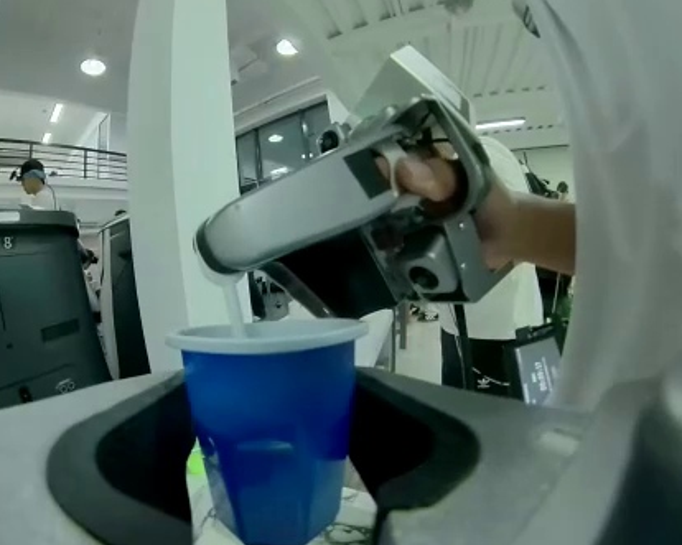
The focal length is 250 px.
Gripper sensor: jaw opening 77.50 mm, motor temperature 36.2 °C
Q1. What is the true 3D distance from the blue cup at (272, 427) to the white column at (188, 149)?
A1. ~562 mm

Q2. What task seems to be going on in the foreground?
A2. Handling a cup with hand-held grippers

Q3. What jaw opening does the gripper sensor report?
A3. 77.50 mm

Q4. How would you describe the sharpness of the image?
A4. Somewhat soft and blurry

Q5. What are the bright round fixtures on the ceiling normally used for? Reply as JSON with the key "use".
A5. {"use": "lighting the room"}

